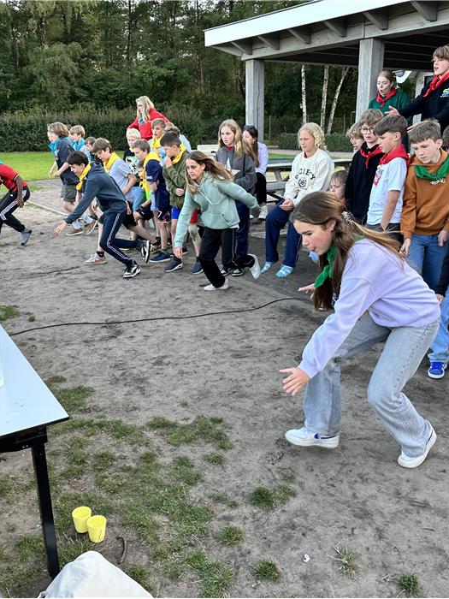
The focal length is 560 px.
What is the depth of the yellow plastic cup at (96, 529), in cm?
257.4
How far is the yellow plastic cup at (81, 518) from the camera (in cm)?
261.3
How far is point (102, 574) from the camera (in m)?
1.95
